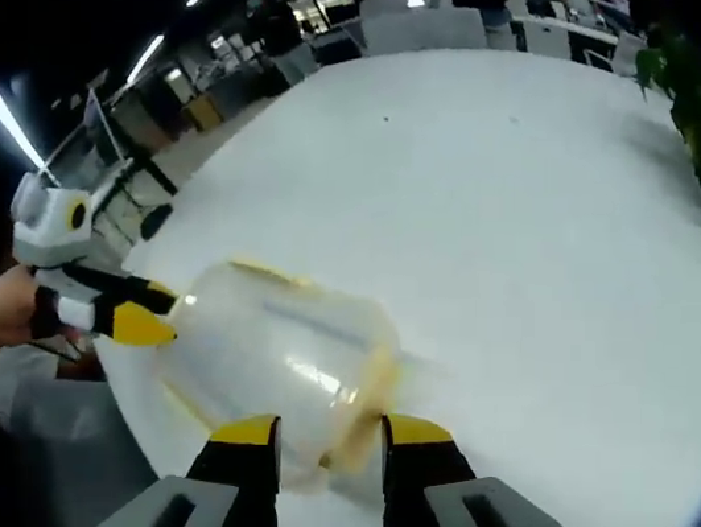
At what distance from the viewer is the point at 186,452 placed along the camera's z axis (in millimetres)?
189

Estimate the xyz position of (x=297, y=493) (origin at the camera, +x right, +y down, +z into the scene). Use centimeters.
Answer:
(-3.5, 16.9, 15.2)

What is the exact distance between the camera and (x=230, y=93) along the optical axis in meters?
3.54

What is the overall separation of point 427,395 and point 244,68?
4.99m

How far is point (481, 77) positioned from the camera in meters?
0.47

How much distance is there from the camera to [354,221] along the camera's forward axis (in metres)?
0.30

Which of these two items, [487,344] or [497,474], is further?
[487,344]

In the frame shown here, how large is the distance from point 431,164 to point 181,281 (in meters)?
0.37

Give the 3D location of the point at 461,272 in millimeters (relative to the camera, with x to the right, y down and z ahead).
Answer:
(93, 7, 222)

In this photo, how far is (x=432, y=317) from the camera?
0.21 m

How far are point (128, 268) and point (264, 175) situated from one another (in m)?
0.37

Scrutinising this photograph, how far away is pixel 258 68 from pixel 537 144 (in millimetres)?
4823

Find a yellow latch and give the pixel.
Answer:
(357, 415)

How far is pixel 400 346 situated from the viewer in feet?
0.66

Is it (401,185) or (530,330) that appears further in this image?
(401,185)

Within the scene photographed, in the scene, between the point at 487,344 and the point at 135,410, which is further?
the point at 135,410

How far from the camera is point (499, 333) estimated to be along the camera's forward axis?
182 mm

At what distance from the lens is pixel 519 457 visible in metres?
0.12
